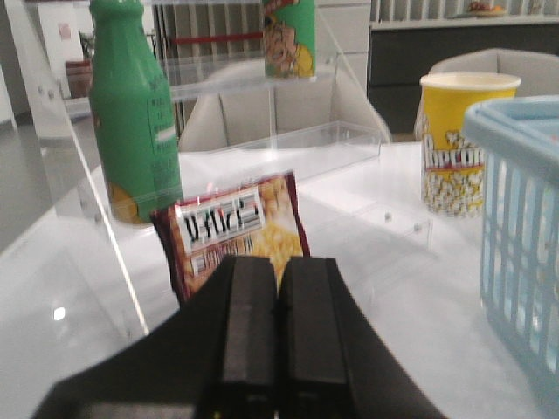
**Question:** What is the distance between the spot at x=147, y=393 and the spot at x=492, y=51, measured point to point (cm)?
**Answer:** 132 cm

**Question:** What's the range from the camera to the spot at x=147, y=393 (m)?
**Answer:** 0.06 m

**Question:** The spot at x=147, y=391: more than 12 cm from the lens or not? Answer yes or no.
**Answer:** No

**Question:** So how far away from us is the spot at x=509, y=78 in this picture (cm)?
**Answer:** 56 cm

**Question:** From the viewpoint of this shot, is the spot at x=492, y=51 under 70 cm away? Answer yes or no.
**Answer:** No

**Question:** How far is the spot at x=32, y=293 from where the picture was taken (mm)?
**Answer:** 465 mm

